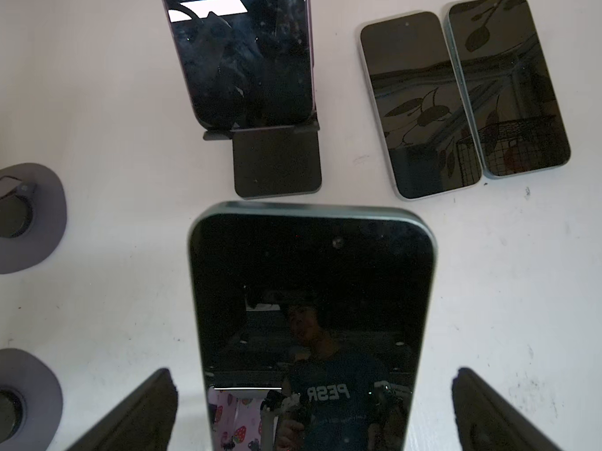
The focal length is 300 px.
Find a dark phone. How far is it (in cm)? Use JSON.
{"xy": [509, 97], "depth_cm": 24.7}
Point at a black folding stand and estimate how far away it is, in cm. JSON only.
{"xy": [275, 154], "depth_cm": 24.3}
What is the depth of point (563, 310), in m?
0.229
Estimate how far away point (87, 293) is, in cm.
23.4
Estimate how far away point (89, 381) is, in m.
0.225
